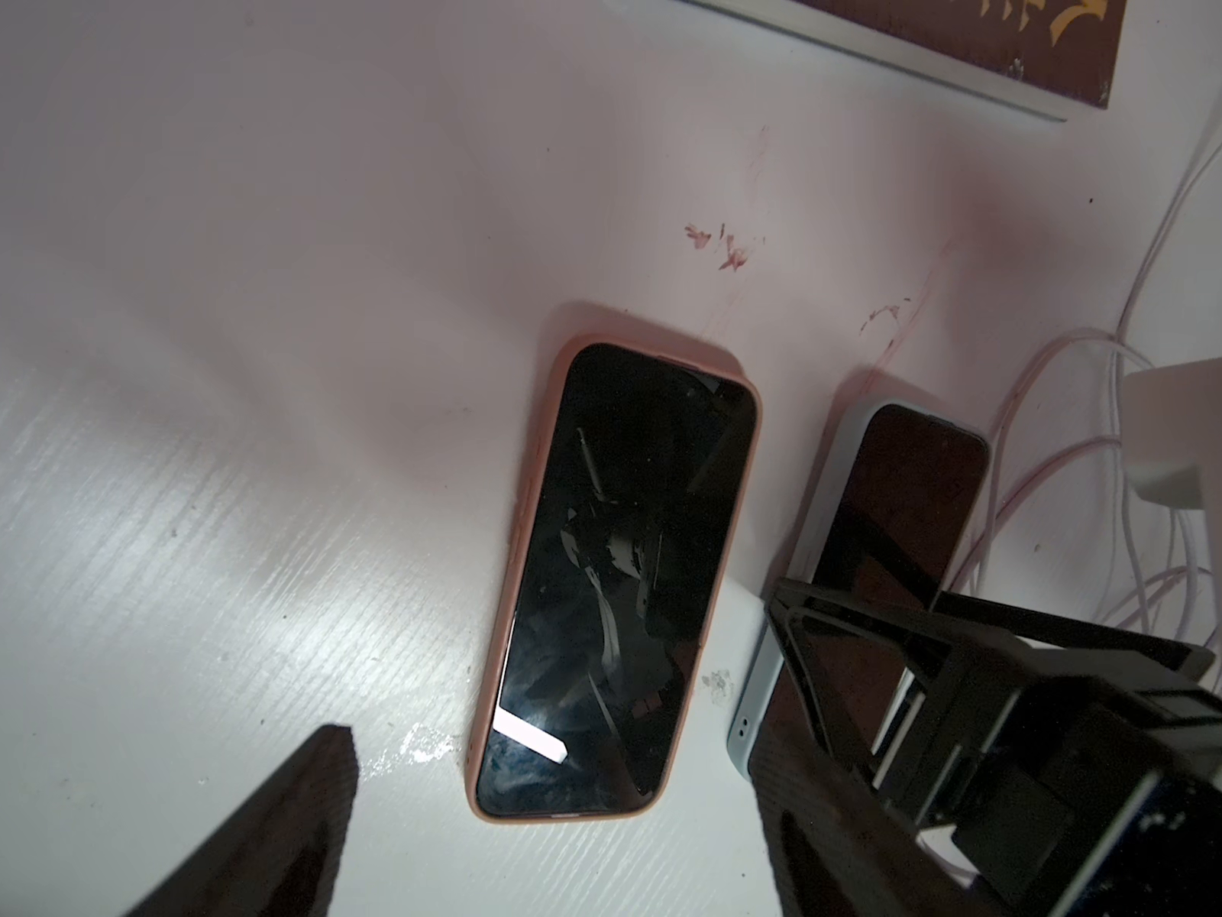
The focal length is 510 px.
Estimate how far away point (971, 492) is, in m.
0.219
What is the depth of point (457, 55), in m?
0.136
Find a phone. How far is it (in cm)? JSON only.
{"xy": [644, 450], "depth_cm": 16.5}
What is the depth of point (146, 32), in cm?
11.4
